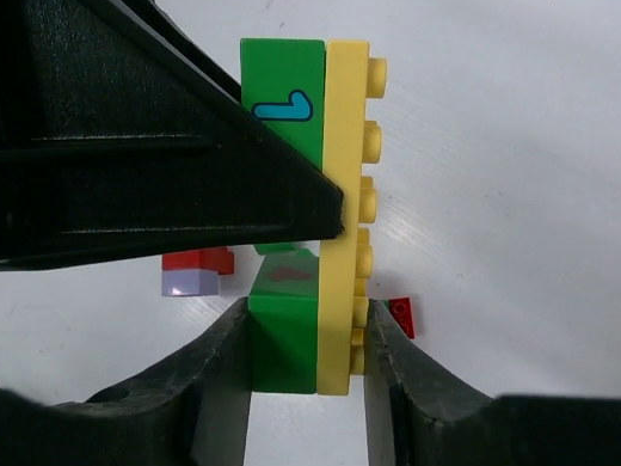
Which is further off, point (53, 330) or the green brick at pixel (284, 338)?
Point (53, 330).
Of the yellow plate at pixel (348, 207) and point (300, 465), which is a longer way from the camera?
Point (300, 465).
Verify: point (23, 345) has smaller depth from the camera than point (354, 459). Answer yes or no.
No.
Based on this photo, what's the distance between point (583, 284) and point (354, 459), in inches? No need to be exact.
9 in.
Point (487, 331) is how far from the green brick at pixel (284, 338), in inches? No need to be exact.
10 in.
For this image, determine the depth of point (583, 284). I need it in inches. No need to be exact.
13 in.
How far do you reckon point (23, 345) is from the yellow plate at pixel (348, 207), in inches? No need to be exact.
18 in.
Checking: how far is point (250, 286) from point (53, 330), in inches? No need to be exact.
8 in.
